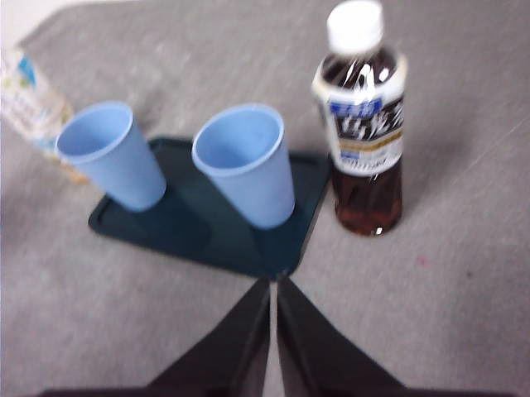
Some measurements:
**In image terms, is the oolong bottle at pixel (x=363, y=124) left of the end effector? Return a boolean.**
false

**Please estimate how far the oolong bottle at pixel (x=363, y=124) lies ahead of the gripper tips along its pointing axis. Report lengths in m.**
approximately 0.144 m

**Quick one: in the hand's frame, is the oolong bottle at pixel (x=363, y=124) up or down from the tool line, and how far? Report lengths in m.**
up by 0.028 m

